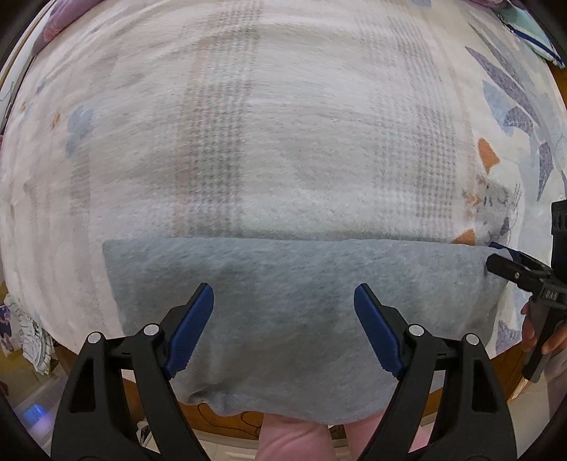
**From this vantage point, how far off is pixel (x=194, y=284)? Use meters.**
0.15 m

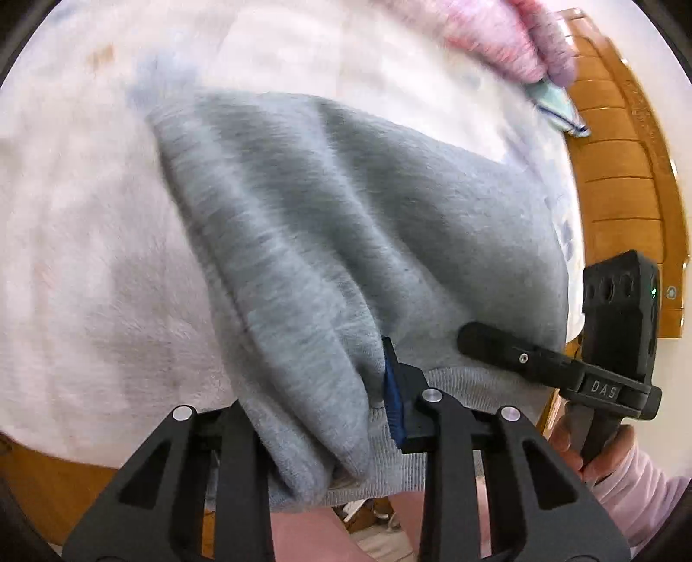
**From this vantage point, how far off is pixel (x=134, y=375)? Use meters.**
0.19 m

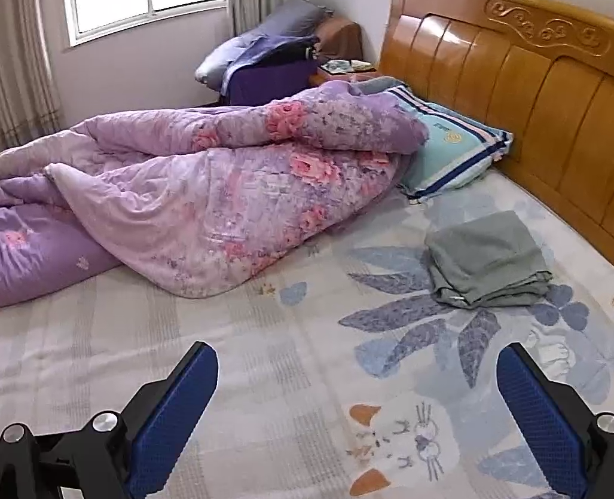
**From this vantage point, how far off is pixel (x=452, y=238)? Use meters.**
0.78 m

